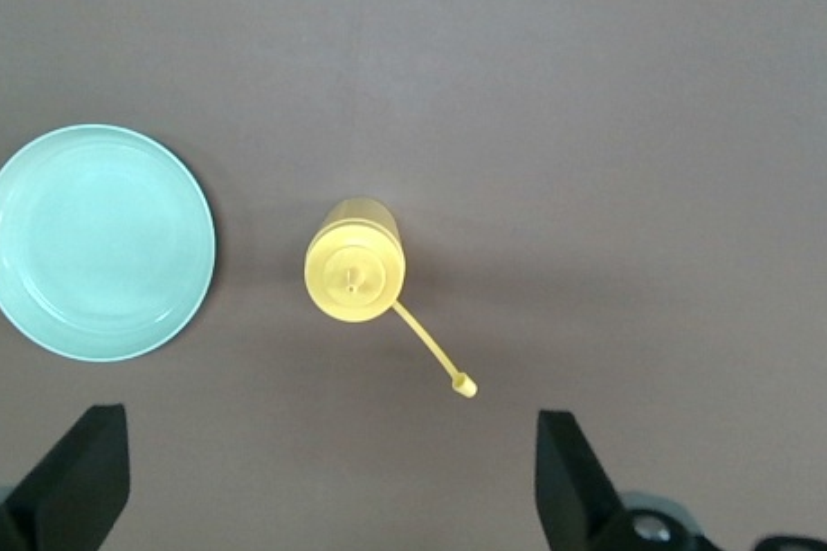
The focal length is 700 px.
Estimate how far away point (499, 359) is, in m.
0.598
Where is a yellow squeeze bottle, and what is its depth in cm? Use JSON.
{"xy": [354, 265], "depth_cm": 42.4}
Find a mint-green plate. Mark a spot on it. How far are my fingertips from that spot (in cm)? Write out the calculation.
Where the fingertips would meet: at (338, 427), depth ~ 16.4 cm
Mint-green plate: at (98, 233), depth ~ 59.2 cm
Forward = object depth - fingertip depth = 59.2 - 16.4 = 42.8 cm
Right of the fingertips ~ -23.3 cm
Down from the fingertips ~ -0.9 cm
Distance = sqrt(forward**2 + right**2 + down**2) = sqrt(42.8**2 + (-23.3)**2 + (-0.9)**2) = 48.7 cm
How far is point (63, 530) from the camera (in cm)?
12.0
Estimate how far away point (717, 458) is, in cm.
60.0
